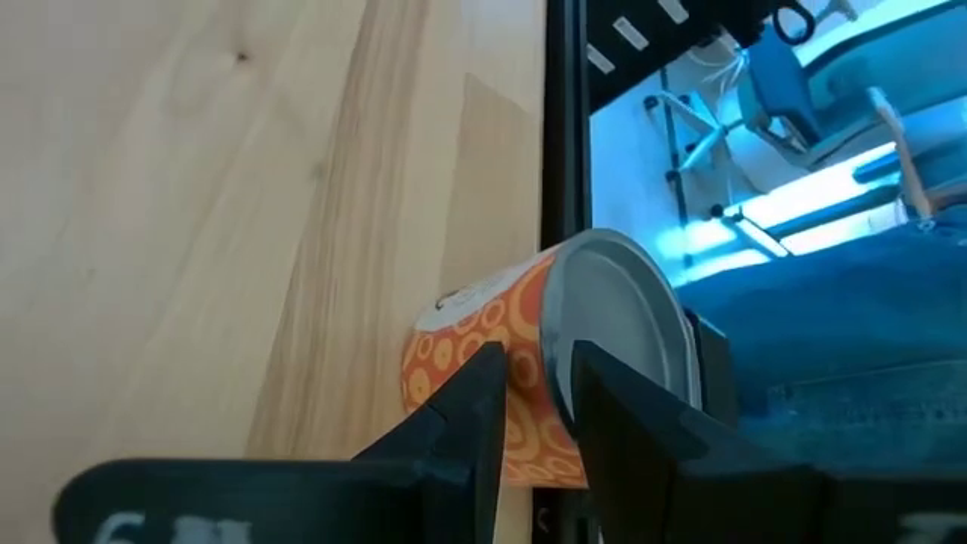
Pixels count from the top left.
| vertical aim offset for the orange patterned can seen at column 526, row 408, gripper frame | 1 cm down |
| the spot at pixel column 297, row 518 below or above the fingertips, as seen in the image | below |
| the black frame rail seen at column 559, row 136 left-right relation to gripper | right |
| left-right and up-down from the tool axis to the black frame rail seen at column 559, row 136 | 2 cm right / 4 cm up |
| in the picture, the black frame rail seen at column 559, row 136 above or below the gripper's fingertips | above |
